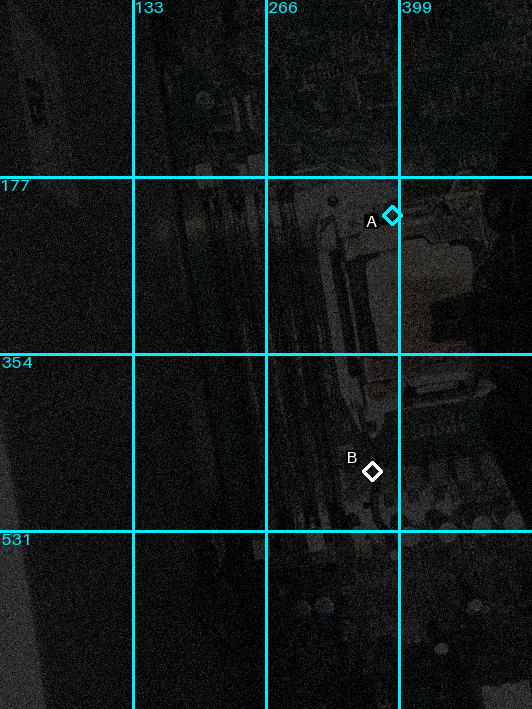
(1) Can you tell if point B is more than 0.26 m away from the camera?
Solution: No
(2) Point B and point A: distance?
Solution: Approximately 0.101 m
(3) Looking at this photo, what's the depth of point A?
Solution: Approximately 0.176 m
